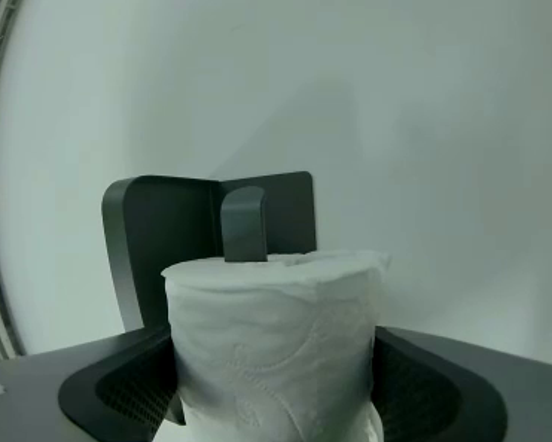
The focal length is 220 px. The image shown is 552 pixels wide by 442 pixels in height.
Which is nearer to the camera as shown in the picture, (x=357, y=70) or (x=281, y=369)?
(x=281, y=369)

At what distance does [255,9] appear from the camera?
136 millimetres

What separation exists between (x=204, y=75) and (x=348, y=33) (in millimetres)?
112

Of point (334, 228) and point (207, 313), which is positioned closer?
point (207, 313)

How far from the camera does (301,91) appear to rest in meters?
0.142

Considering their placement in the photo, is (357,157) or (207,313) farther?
(357,157)

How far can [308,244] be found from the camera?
15.7 centimetres

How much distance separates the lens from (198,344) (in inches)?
2.48

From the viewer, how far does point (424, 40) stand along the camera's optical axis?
11.4cm

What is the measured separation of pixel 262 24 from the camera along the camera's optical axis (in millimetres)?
138

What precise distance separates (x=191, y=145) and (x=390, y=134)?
5.75 inches

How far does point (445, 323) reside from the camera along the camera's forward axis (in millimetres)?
149

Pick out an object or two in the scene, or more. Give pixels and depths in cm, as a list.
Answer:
- black holder [156,237]: 11.6 cm
- full toilet paper roll [273,359]: 5.9 cm

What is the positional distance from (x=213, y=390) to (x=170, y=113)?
0.187 meters

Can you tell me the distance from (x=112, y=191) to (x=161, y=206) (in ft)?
0.091

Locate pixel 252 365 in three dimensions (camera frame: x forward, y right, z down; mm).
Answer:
(59, -7, 42)

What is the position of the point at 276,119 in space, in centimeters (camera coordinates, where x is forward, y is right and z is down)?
(14.9, 0.0, -7.1)

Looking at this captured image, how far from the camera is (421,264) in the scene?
0.145 meters
